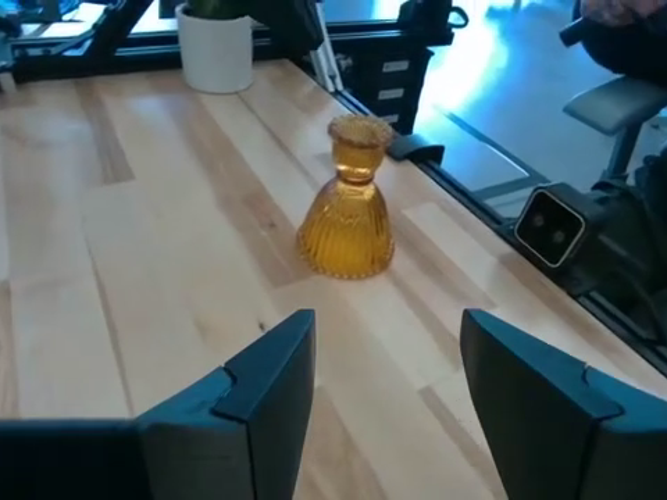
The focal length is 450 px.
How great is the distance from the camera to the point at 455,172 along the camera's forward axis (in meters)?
2.073

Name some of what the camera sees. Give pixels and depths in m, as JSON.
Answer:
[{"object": "white pot", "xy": [216, 42], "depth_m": 0.477}, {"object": "holder", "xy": [349, 232], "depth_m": 0.298}]

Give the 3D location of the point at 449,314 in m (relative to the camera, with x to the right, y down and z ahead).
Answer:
(0.075, 0.042, 0.287)

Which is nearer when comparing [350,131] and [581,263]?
[350,131]

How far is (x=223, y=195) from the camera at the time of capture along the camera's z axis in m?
0.366

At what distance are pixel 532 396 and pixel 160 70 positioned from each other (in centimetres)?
58.4

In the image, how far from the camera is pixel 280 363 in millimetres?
76

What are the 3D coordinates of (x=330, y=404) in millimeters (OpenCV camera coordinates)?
(-2, 81, 234)

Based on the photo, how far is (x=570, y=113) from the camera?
800 mm

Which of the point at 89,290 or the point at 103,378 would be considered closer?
the point at 103,378

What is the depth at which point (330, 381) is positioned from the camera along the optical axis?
0.804 ft

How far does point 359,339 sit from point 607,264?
0.581ft

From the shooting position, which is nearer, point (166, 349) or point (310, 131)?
point (166, 349)

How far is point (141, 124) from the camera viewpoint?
44.4 centimetres

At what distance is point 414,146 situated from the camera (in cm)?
43.5

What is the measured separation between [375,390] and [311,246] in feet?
0.358

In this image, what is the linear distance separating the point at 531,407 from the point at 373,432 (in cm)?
16.6

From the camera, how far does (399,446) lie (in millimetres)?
220
